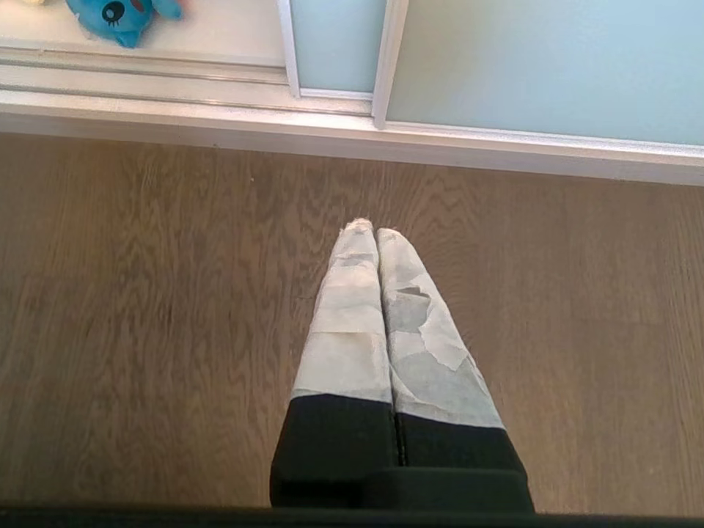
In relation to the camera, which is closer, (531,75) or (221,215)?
(531,75)

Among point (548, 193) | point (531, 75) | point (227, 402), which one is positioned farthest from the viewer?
point (548, 193)

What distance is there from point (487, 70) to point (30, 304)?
69.5 cm

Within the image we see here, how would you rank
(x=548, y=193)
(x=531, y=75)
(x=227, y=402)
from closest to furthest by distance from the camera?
(x=531, y=75) < (x=227, y=402) < (x=548, y=193)

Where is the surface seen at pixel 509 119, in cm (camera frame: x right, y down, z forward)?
(21.2, -19.6, 64.9)

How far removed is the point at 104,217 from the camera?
701mm

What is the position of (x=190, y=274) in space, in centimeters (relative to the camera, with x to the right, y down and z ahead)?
(-24.0, 1.6, 68.9)

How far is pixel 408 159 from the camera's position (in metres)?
0.750

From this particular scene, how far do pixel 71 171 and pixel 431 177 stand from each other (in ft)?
1.856

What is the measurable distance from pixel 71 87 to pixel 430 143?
535mm

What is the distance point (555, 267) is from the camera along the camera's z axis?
0.742 metres

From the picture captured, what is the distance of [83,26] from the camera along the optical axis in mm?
643

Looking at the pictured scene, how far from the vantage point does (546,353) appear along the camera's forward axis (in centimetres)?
70.9

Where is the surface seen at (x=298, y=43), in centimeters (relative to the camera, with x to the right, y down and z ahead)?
(-6.5, -26.8, 57.1)

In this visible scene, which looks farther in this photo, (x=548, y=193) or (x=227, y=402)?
(x=548, y=193)

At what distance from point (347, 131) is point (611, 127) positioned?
361 mm

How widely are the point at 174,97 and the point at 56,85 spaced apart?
7.01 inches

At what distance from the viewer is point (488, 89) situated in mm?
593

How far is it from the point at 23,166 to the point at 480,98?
690mm

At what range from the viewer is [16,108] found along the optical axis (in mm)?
671

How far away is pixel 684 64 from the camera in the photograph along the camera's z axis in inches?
21.15

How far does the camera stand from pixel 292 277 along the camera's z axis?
2.297 feet
